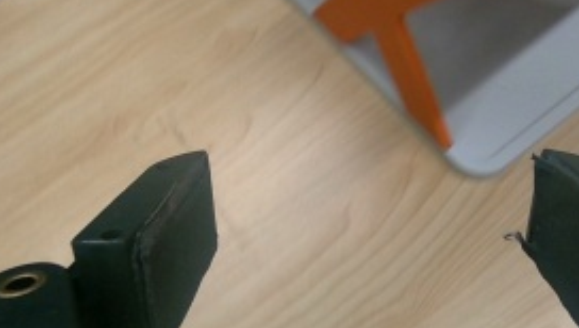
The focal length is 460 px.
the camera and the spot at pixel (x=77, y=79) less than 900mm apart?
Yes.
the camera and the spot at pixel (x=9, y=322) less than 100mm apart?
Yes.
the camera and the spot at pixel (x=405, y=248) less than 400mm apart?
Yes.
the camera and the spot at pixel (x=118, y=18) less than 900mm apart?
Yes.
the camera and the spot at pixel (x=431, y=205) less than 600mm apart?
Yes.
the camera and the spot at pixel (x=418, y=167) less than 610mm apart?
Yes.
